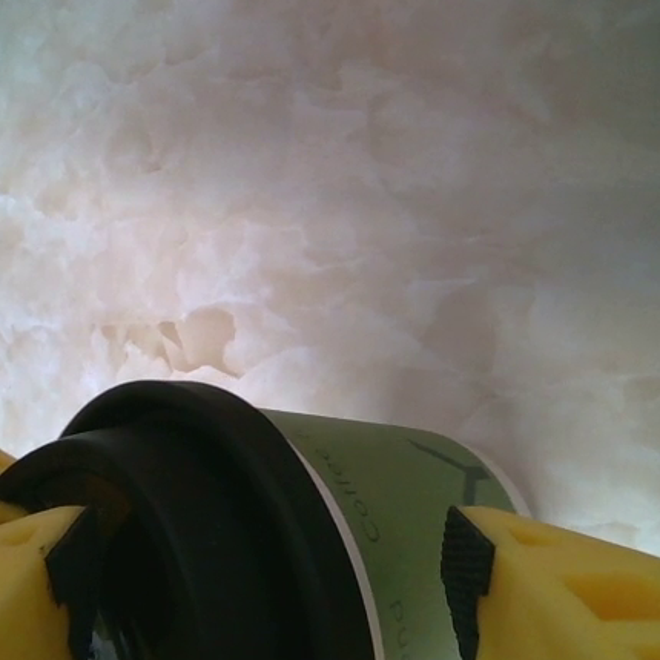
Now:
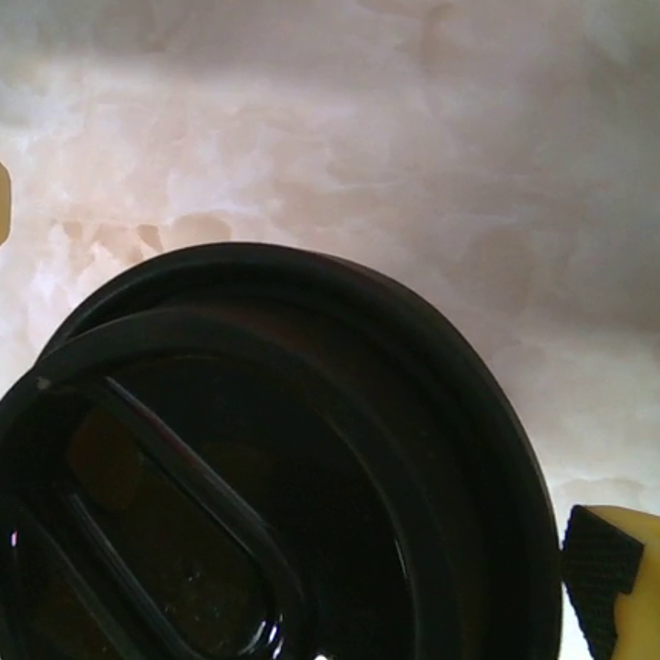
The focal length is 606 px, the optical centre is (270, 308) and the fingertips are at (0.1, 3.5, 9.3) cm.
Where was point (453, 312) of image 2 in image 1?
[430, 373]
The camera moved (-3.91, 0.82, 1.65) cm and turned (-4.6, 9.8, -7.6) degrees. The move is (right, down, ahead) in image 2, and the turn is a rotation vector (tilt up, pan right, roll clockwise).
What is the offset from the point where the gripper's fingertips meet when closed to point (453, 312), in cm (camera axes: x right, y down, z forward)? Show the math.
Same point in image 1: (430, 373)
Lens distortion: small
Corrected for the turn = (430, 373) rotated by (4.6, -9.8, 7.6) degrees = (316, 336)
Shift in x = 316 − 453 = -137 px
Pixels from centre = 316 − 270 = 46 px
Depth = (focal length × move right − pixels from centre × move ahead) ÷ shift = (606 × (-3.91) − 46 × 1.65) ÷ (-137) = (-2369.46 − 75.9) ÷ (-137) = -2445.36 ÷ (-137) = 17.8 cm
Right of the camera = (x − centre x) × depth ÷ focal length = (453 − 270) × 17.8 ÷ 606 = 5.4 cm
Down from the camera = (y − centre y) × depth ÷ focal length = (312 − 308) × 17.8 ÷ 606 = 0.1 cm
From the fingertips = (right, down, depth) − fingertips = (5.4, 0.1, 17.8) − (0.1, 3.5, 9.3) = (5.3, -3.4, 8.5) cm
Would the fingertips close on that exact spot? no
